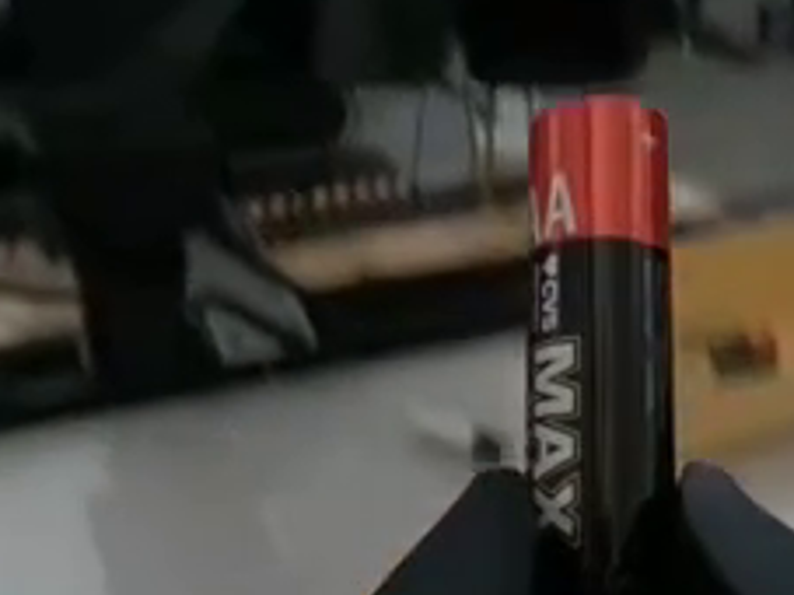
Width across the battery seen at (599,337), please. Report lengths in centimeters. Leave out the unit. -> 1.3
